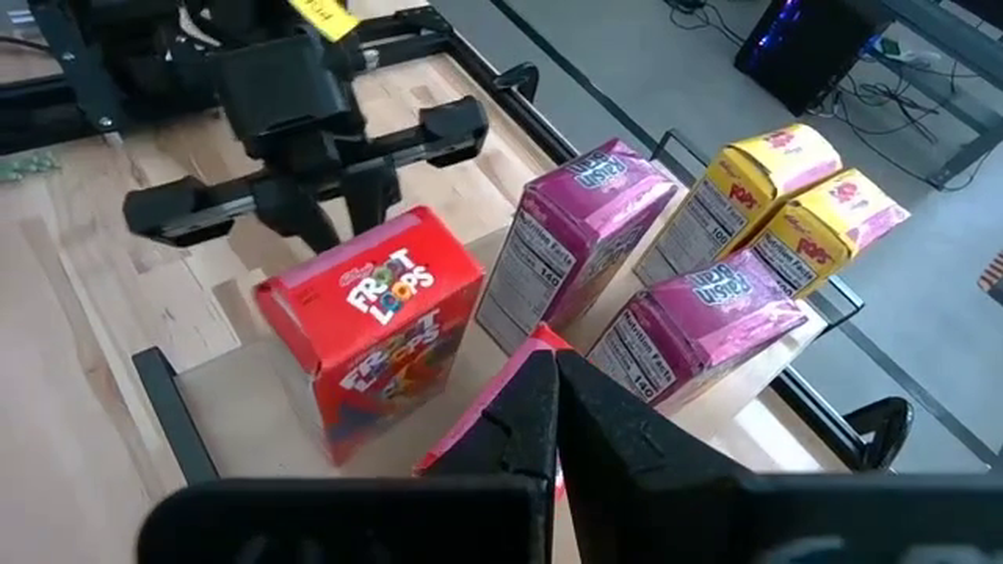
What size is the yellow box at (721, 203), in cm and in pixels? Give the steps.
Physical size ≈ 13.8 cm
Endpoints: (634, 271), (817, 131)
Apparent size = √((817 - 634)² + (271 - 131)²) = 230 px
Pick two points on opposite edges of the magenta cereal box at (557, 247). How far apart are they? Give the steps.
Physical size ≈ 13.1 cm
Endpoints: (492, 334), (631, 149)
Apparent size = √((631 - 492)² + (334 - 149)²) = 231 px
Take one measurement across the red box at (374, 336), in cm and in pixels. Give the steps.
Physical size ≈ 7.1 cm
Endpoints: (306, 370), (480, 285)
Apparent size = √((480 - 306)² + (370 - 285)²) = 194 px
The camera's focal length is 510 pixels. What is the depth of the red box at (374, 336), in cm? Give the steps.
Depth = focal length × physical size / apparent size = 510 × 7.1 / 194 = 18.7 cm
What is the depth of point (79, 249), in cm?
43.6
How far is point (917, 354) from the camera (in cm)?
176.8
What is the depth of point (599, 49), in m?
2.528
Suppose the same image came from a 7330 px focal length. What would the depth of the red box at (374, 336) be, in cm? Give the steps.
Depth = focal length × physical size / apparent size = 7330 × 7.1 / 194 = 268.3 cm
